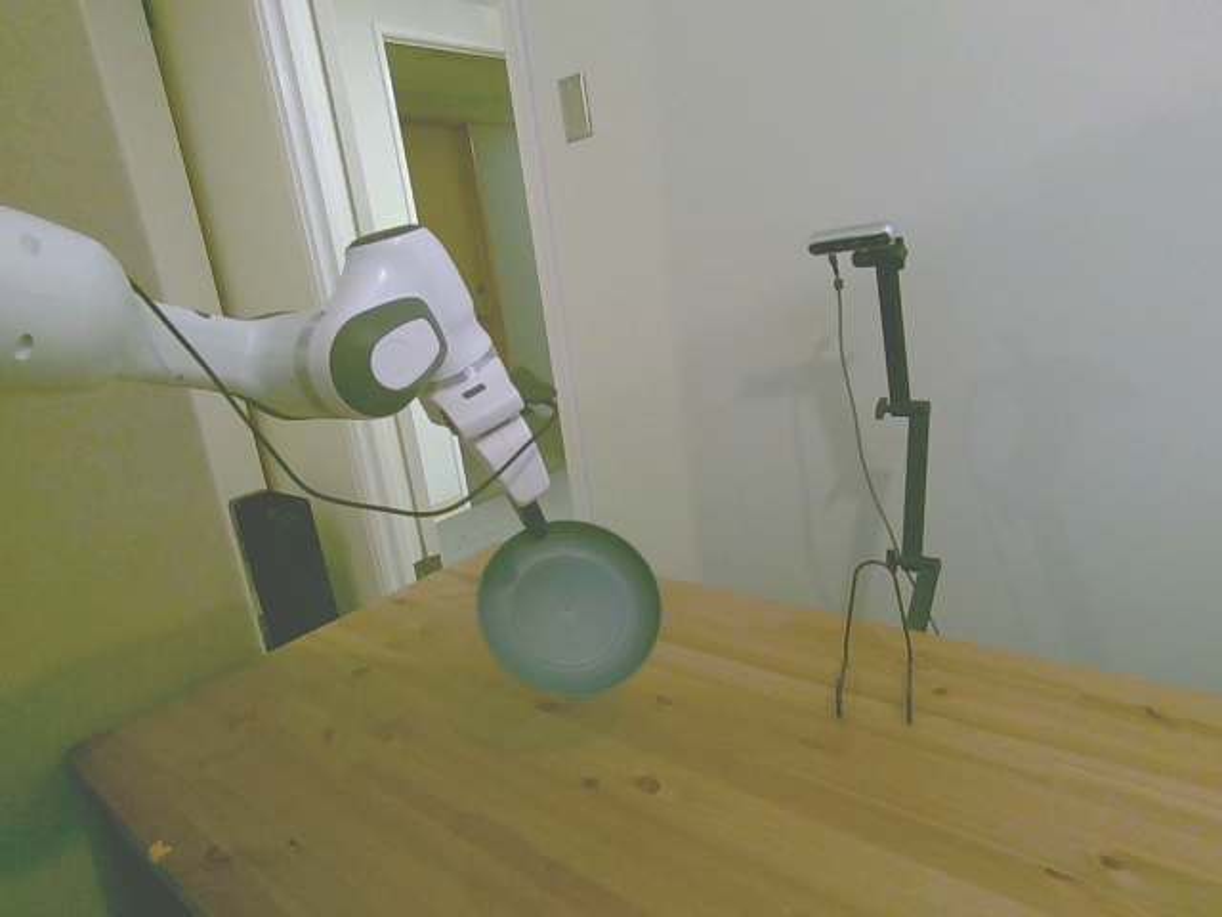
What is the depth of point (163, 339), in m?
0.562
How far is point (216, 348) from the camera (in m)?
0.602
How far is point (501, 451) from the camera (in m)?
0.661
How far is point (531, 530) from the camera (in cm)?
80.5
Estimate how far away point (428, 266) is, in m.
0.632
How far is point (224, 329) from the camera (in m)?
0.609
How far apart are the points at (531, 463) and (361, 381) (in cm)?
16.8
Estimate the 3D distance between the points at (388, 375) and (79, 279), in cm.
21.4
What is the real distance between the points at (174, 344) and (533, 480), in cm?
30.5
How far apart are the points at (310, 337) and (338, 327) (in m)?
0.032
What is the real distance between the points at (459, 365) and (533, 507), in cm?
18.9
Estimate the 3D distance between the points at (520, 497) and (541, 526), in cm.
13.5
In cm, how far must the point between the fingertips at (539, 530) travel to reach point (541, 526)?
1.3
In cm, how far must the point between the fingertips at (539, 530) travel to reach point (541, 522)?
1.7
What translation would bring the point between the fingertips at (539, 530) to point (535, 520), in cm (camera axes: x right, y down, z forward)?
-0.2, -1.2, -1.9
